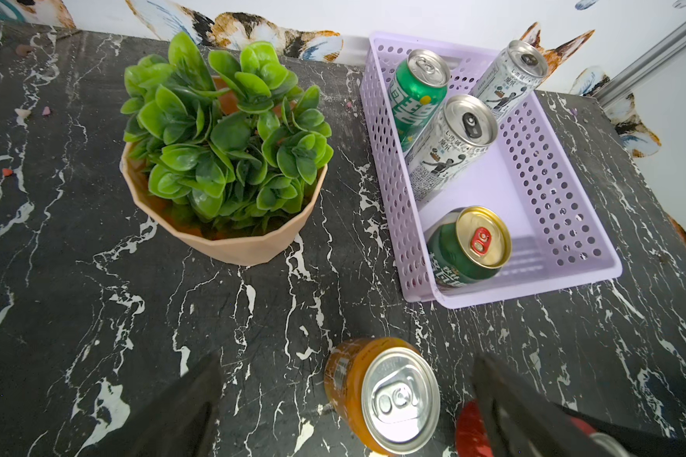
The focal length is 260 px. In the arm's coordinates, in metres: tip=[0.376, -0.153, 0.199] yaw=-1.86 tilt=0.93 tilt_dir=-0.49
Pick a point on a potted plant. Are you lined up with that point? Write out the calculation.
Potted plant: at (229, 153)
Going straight down, the gripper lands at: (302, 355)
Offset right in the image: about -0.066 m
Offset up in the image: about 0.108 m
Image right, in the arm's axes = (cos(yaw), sin(yaw)) = (cos(-1.86), sin(-1.86)) = (-0.285, -0.958)
Image up, in the arm's axes = (-sin(yaw), cos(yaw)) = (0.958, -0.285)
Move = offset right * image right + offset up * image up = -0.066 * (-0.285, -0.958) + 0.108 * (0.958, -0.285) = (0.122, 0.032) m
Target = tip + move = (0.376, -0.153) + (0.122, 0.032) = (0.498, -0.121) m
Length of the move = sqrt(0.122^2 + 0.032^2) = 0.126 m
Lined up (within 0.02 m)? 0.126 >= 0.02, so no
